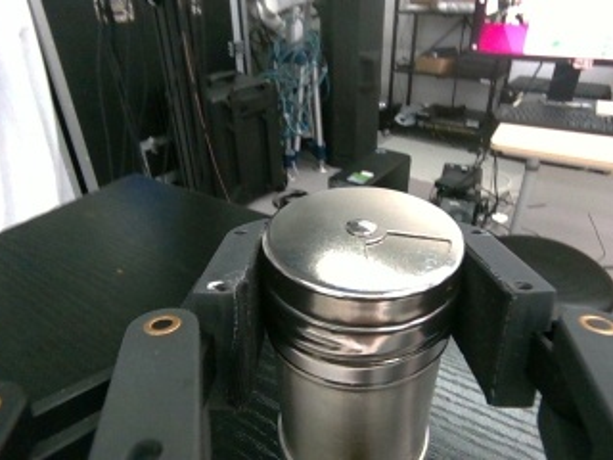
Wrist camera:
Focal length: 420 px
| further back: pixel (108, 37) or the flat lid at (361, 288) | Pixel (108, 37) |
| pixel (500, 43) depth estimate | 1293 millimeters |
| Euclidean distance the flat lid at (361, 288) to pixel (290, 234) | 22 millimeters |
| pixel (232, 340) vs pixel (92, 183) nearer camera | Pixel (232, 340) |
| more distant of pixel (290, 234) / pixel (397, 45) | Pixel (397, 45) |
